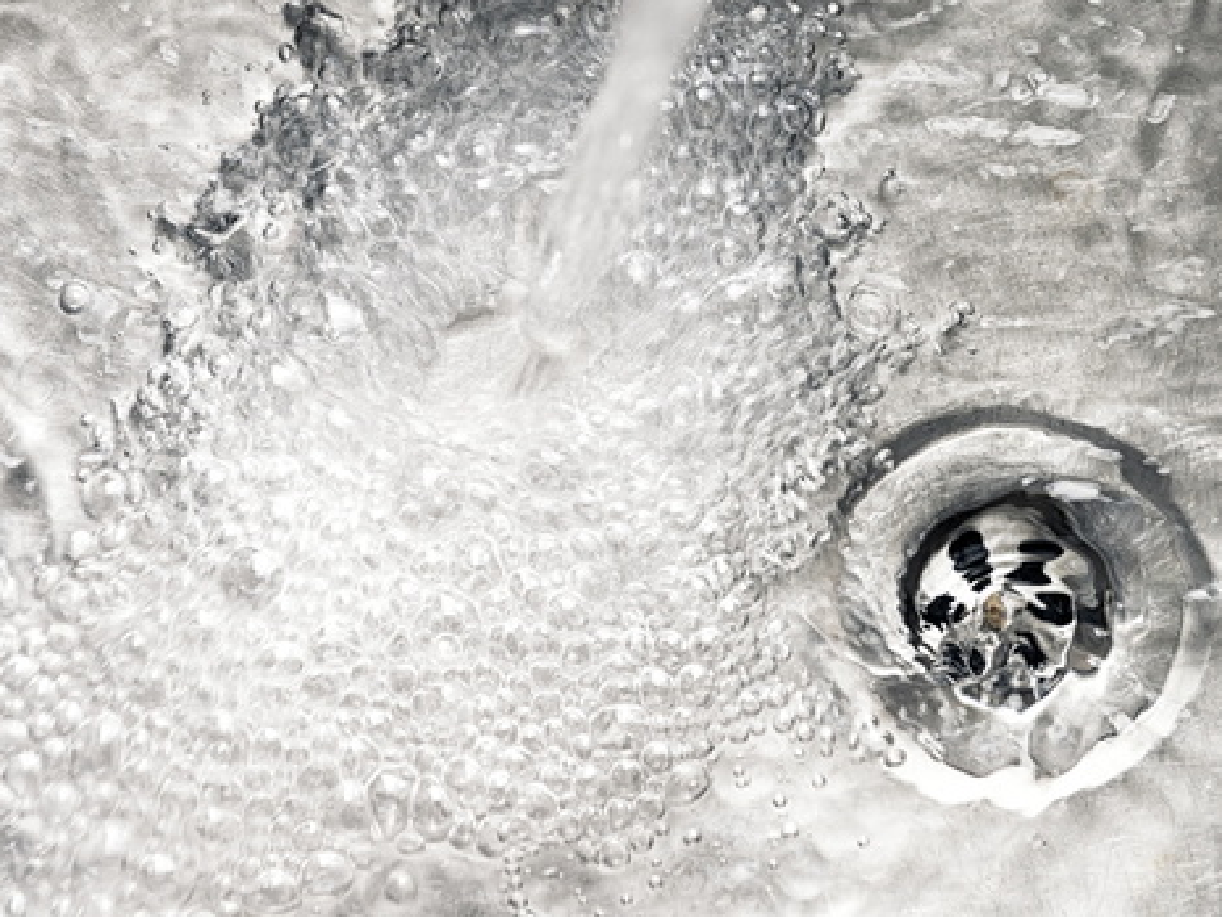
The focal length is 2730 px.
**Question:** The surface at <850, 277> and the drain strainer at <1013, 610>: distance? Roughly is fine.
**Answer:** The drain strainer at <1013, 610> lies at a distance from the surface at <850, 277> of about 8 cm.

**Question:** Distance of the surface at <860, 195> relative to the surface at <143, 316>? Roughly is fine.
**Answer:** The surface at <143, 316> and the surface at <860, 195> sit about 15 cm from each other.

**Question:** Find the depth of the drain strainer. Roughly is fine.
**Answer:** The drain strainer has a depth from the camera of 56 cm.

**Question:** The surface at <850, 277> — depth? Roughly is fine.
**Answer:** Relative to the camera, the surface at <850, 277> sits at a depth of 56 cm.

